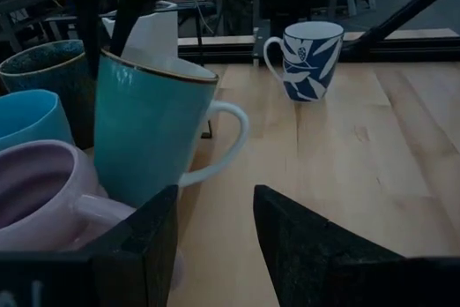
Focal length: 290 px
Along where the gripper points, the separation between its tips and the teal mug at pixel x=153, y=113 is 8.8 cm.
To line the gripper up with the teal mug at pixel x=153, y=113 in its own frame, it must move 1.4 cm up.
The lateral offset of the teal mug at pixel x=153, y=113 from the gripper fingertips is 3.8 cm left.
